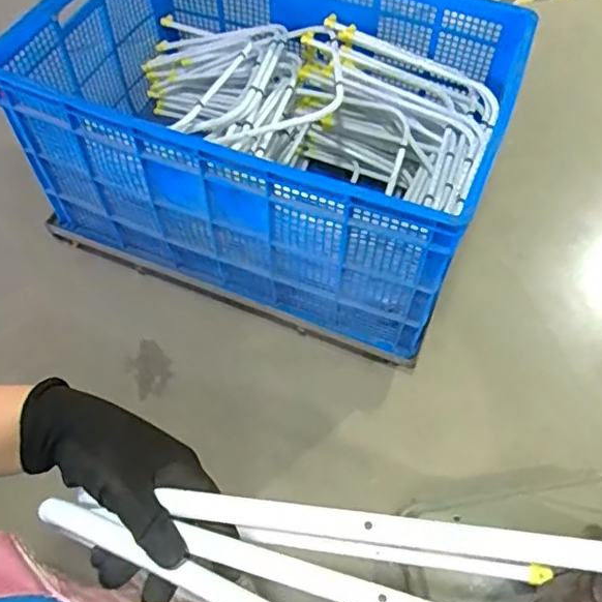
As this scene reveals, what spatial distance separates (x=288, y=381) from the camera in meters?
1.623

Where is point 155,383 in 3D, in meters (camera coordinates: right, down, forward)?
(-0.383, 0.216, 1.596)

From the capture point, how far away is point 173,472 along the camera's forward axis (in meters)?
0.402

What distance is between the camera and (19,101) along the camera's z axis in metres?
1.273

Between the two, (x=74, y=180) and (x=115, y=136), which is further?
(x=74, y=180)

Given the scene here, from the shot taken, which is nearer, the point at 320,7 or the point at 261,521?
the point at 261,521

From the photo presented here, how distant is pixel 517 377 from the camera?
1.625m

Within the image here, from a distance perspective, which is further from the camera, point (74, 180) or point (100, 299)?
point (100, 299)

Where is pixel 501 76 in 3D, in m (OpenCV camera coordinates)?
(0.499, -0.560, 1.451)

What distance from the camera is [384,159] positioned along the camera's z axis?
5.547ft

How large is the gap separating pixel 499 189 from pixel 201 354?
1.166 meters

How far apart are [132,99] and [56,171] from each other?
42.6 cm

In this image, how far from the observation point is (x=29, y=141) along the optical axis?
1.401 metres

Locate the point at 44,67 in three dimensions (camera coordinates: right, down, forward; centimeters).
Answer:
(-60.2, -54.8, 138.2)

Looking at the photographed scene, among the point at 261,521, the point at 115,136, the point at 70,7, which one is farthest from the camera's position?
the point at 70,7

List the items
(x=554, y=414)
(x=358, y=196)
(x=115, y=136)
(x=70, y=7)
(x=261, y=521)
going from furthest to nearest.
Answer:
(x=554, y=414)
(x=70, y=7)
(x=115, y=136)
(x=358, y=196)
(x=261, y=521)

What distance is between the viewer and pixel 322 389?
161.3cm

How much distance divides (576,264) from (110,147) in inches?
54.49

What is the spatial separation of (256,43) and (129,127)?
60.9 centimetres

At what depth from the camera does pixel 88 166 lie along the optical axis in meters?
1.394

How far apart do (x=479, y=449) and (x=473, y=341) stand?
28.7 cm

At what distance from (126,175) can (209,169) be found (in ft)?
0.912

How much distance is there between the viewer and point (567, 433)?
1544 mm
